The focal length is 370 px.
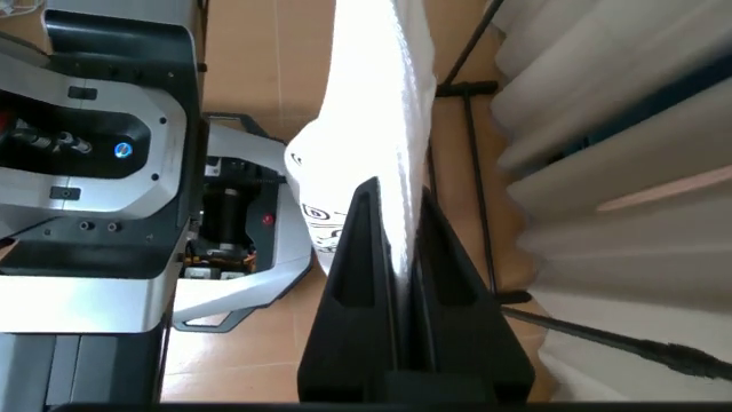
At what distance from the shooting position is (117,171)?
0.38 metres

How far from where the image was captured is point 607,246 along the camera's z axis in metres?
0.92

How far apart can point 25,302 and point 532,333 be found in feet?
4.33

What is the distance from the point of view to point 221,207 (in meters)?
1.05

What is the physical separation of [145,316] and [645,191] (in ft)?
3.11

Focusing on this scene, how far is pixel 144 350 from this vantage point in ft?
1.10

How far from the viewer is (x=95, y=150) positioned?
1.242 feet

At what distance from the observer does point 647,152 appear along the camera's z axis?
762 millimetres

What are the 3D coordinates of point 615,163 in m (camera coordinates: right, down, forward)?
(0.599, -0.103, 0.860)

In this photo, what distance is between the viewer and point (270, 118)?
125.4 centimetres

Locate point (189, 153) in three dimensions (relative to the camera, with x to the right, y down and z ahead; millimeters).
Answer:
(-193, -58, 407)

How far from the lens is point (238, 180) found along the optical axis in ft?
3.45

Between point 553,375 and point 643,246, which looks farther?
point 553,375

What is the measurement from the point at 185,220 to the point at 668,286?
34.40 inches

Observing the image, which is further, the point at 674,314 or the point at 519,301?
the point at 519,301

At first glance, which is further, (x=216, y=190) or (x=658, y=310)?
(x=216, y=190)

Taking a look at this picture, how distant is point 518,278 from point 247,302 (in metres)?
0.87

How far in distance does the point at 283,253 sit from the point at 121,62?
68.7 centimetres

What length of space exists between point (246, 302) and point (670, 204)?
98.8cm

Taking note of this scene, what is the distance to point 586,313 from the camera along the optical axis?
1.01m

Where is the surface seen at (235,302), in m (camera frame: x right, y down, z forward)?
(-0.335, 0.252, 0.960)
